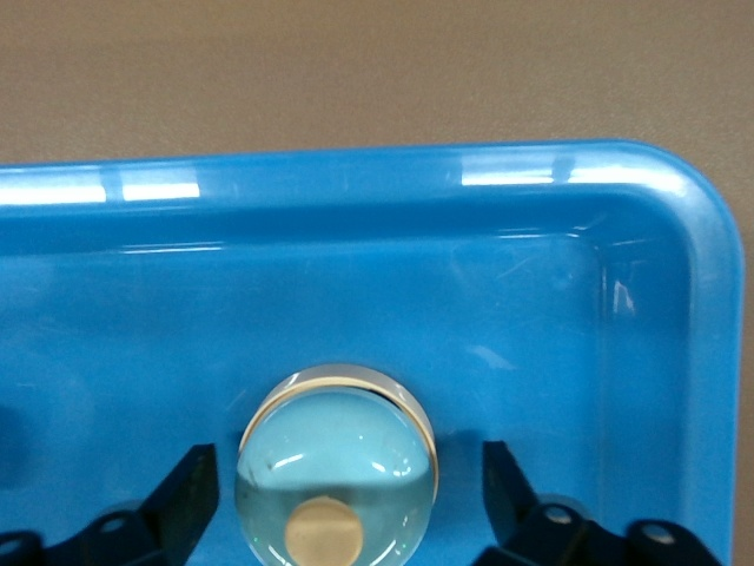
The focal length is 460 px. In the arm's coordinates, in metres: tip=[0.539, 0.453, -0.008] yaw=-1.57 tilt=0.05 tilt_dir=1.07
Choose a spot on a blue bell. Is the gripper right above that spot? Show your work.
Blue bell: pixel (336, 462)
Where the gripper would land: (349, 450)
Gap right in the picture ≈ 0.001 m
Gap up in the picture ≈ 0.017 m, after correcting for the viewing angle (in raw pixels, the point is below the landing spot)
Picture right, in the arm's axes = (cos(yaw), sin(yaw)) = (cos(-1.57), sin(-1.57)) = (0.001, -1.000)
Picture up, in the arm's axes = (-sin(yaw), cos(yaw)) = (1.000, 0.001)
Move = gap right · picture right + gap up · picture up = 0.001 · (0.001, -1.000) + 0.017 · (1.000, 0.001) = (0.017, -0.001) m
New position = tip + move = (0.539, 0.453) + (0.017, -0.001) = (0.556, 0.452) m
Length of the move = √(0.017² + (-0.001)²) = 0.017 m
Lined up (within 0.02 m)? 0.017 < 0.02, so yes
